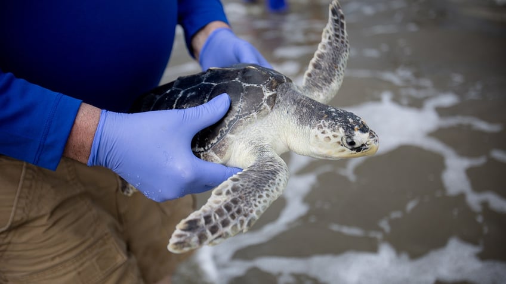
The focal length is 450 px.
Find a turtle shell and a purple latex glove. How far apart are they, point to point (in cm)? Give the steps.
Turtle shell: at (213, 84), depth ≈ 61.2 cm
Purple latex glove: at (160, 150), depth ≈ 53.7 cm
Offset across the image ≈ 10.3 cm
Depth offset = 61.2 - 53.7 = 7.5 cm
Total distance = √(offset across the image² + depth offset²) = √(10.3² + 7.5²) = 12.7 cm
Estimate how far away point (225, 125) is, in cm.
59.2
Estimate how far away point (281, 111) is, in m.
0.621
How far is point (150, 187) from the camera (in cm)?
54.2
